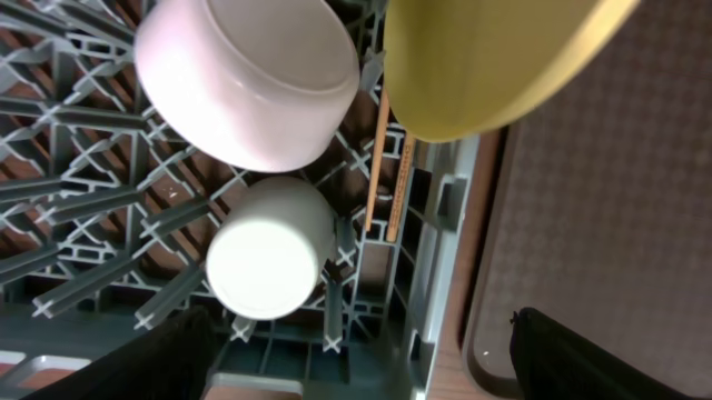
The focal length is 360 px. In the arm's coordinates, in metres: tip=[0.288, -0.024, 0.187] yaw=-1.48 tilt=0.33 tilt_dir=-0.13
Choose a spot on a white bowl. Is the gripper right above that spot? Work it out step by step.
White bowl: pixel (248, 61)
Where the gripper would land: (339, 212)
Offset right in the picture: about -0.042 m
Offset up in the picture: about 0.084 m
Picture right, in the arm's axes = (cos(yaw), sin(yaw)) = (cos(-1.48), sin(-1.48)) = (0.091, -0.996)
Picture up, in the arm's axes = (-sin(yaw), cos(yaw)) = (0.996, 0.091)
Move = offset right * picture right + offset up * picture up = -0.042 * (0.091, -0.996) + 0.084 * (0.996, 0.091) = (0.080, 0.049) m
New position = tip + move = (0.288, -0.024) + (0.080, 0.049) = (0.368, 0.025) m
Length of the move = sqrt(0.080^2 + 0.049^2) = 0.094 m
Lined up (within 0.02 m)? 0.094 >= 0.02, so no
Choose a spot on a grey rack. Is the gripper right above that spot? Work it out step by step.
Grey rack: pixel (78, 115)
Where the gripper would land: (339, 212)
Offset right in the picture: about -0.144 m
Offset up in the picture: about 0.065 m
Picture right, in the arm's axes = (cos(yaw), sin(yaw)) = (cos(-1.48), sin(-1.48)) = (0.091, -0.996)
Picture up, in the arm's axes = (-sin(yaw), cos(yaw)) = (0.996, 0.091)
Move = offset right * picture right + offset up * picture up = -0.144 * (0.091, -0.996) + 0.065 * (0.996, 0.091) = (0.052, 0.149) m
New position = tip + move = (0.288, -0.024) + (0.052, 0.149) = (0.340, 0.125) m
Length of the move = sqrt(0.052^2 + 0.149^2) = 0.158 m
Lined up (within 0.02 m)? 0.158 >= 0.02, so no
